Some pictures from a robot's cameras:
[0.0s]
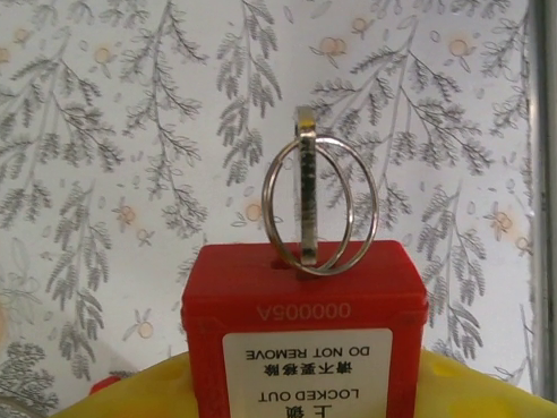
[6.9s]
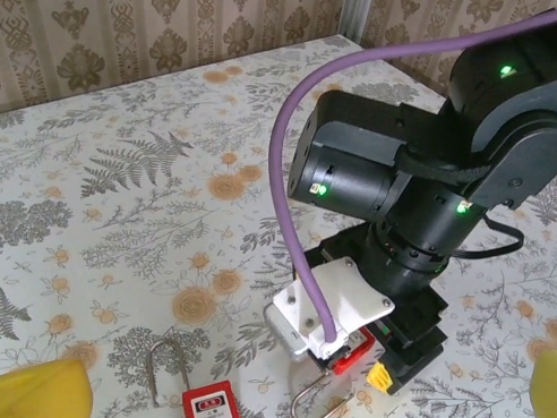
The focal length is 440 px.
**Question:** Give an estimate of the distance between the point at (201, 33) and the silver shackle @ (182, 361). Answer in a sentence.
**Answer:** The distance of the point at (201, 33) from the silver shackle @ (182, 361) is about 571 mm.

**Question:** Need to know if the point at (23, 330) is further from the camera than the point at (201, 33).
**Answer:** nope

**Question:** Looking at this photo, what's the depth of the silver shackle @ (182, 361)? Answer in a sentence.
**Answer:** The camera sees the silver shackle @ (182, 361) at a depth of 382 mm.

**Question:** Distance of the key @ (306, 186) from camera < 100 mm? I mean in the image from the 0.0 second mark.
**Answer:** yep

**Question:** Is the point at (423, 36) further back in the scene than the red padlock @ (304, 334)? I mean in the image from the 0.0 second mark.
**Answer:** yep

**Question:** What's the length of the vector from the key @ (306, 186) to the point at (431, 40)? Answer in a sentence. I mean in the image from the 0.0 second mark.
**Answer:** The direct distance between the key @ (306, 186) and the point at (431, 40) works out to 204 mm.

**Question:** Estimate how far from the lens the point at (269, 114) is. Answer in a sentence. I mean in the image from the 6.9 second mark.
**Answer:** The z-distance from the camera to the point at (269, 114) is 679 mm.

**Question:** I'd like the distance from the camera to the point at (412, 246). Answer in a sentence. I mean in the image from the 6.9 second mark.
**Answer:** From where the picture was taken, the point at (412, 246) is about 284 mm away.

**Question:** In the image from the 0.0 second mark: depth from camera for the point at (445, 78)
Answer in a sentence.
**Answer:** The point at (445, 78) has a depth from the camera of 231 mm.

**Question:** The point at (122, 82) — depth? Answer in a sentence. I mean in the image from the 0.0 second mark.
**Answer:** The distance between the lens and the point at (122, 82) is 261 mm.

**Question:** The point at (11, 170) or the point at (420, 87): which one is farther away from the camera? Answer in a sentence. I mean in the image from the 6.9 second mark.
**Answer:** Of the pair the point at (11, 170) and the point at (420, 87), the one farther out is the point at (420, 87).

